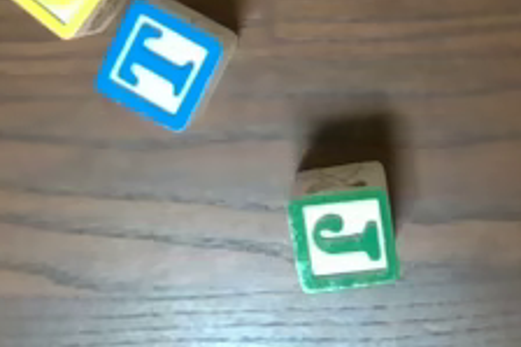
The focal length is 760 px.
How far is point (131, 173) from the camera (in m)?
0.259
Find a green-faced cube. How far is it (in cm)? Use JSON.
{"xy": [340, 222], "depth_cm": 22.5}
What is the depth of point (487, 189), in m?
0.249
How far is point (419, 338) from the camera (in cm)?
26.1
